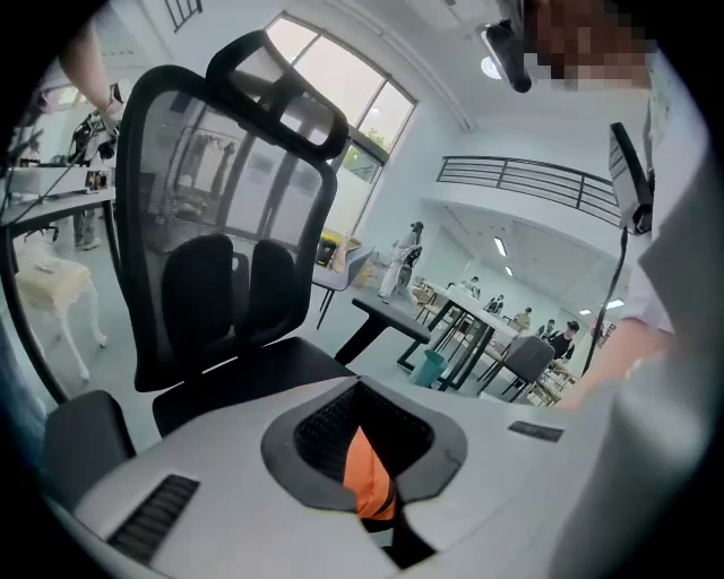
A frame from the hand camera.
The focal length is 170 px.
* **estimated depth of pixel (420, 214):** 4.12 m.
* **depth reading for pixel (343, 256):** 3.23 m.
* **pixel (283, 286) depth from viewpoint:** 0.43 m.
* **depth at pixel (363, 277):** 3.18 m.
* **measured depth of pixel (274, 338):** 0.50 m.
* **pixel (420, 214) ↔ pixel (274, 338) distance:** 4.56 m.
